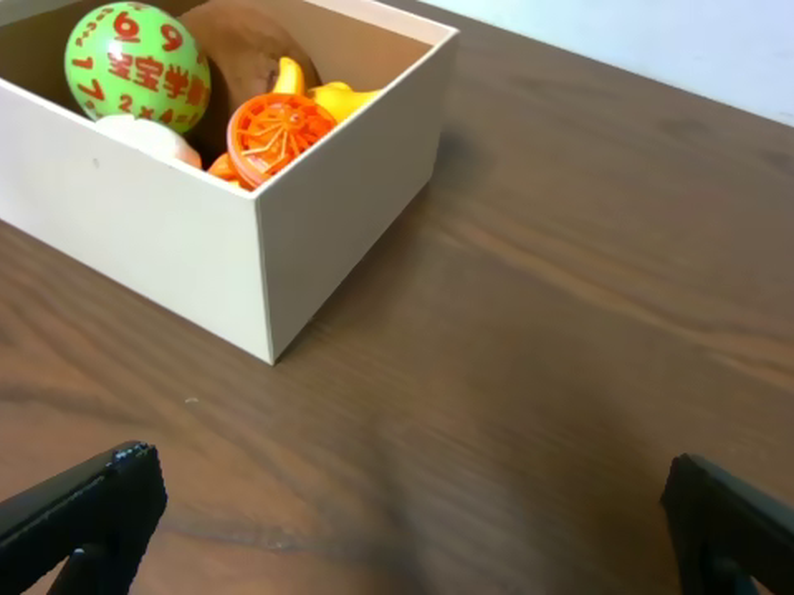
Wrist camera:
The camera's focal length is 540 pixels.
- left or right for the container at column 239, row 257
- That's left.
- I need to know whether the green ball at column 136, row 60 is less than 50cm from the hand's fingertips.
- yes
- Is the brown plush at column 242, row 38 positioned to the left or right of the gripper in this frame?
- Looks like left.
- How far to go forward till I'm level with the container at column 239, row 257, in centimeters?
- Approximately 12.2cm.
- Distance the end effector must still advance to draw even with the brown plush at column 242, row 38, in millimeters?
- 256mm from the fingertips.
